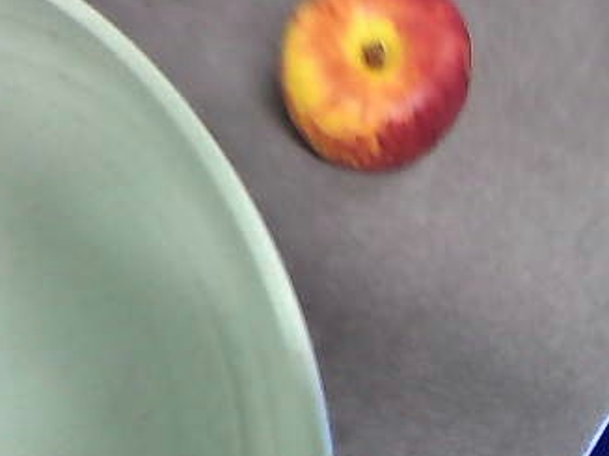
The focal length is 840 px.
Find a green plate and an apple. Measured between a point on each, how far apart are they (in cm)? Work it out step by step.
Green plate: pixel (19, 376), depth ~ 18.4 cm
Apple: pixel (375, 45), depth ~ 31.2 cm
Difference in the image plane ~ 14.2 cm
Depth difference = 31.2 - 18.4 = 12.8 cm
Straight-line distance = sqrt(difference in the image plane**2 + depth difference**2) = sqrt(14.2**2 + 12.8**2) = 19.1 cm
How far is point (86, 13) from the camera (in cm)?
13.8
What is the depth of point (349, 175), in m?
0.351
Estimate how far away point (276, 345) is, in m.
0.133
